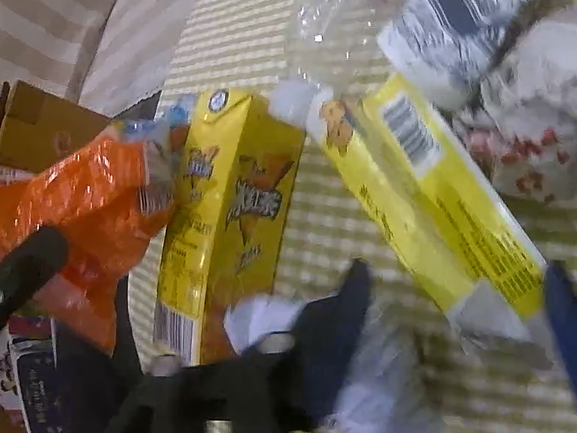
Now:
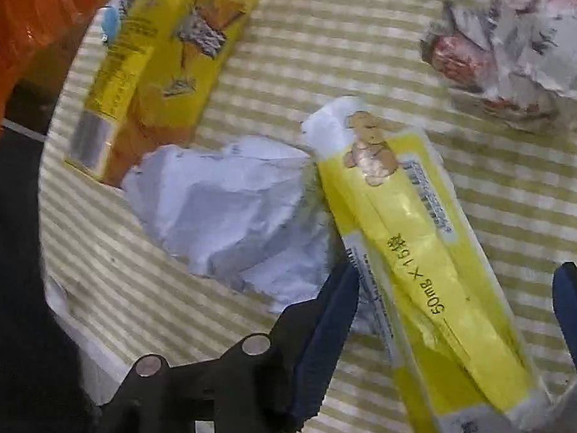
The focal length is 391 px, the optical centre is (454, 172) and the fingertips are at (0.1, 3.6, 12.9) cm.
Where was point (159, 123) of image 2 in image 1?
[237, 296]
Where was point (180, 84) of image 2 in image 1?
[248, 256]
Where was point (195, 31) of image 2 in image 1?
[247, 202]
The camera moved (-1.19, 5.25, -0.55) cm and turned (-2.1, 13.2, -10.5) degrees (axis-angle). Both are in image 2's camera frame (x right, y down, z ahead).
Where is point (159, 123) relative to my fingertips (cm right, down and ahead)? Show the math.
Match in image 1: (237, 296)
Lens distortion: too large to triangulate
Depth ≈ 13.9 cm
Right of the camera ≈ -13.3 cm
Down from the camera ≈ -2.2 cm
From the fingertips = (right, down, depth) − fingertips = (-13.3, -2.2, 13.9) − (0.1, 3.6, 12.9) = (-13.4, -5.8, 1.0) cm
Between the fingers? no
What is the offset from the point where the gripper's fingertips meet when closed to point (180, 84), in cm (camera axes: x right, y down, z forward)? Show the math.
Match in image 1: (248, 256)
Lens distortion: too large to triangulate
Depth ≈ 14.5 cm
Right of the camera ≈ -12.7 cm
Down from the camera ≈ -4.1 cm
From the fingertips = (right, down, depth) − fingertips = (-12.7, -4.1, 14.5) − (0.1, 3.6, 12.9) = (-12.8, -7.7, 1.6) cm
Between the fingers? no
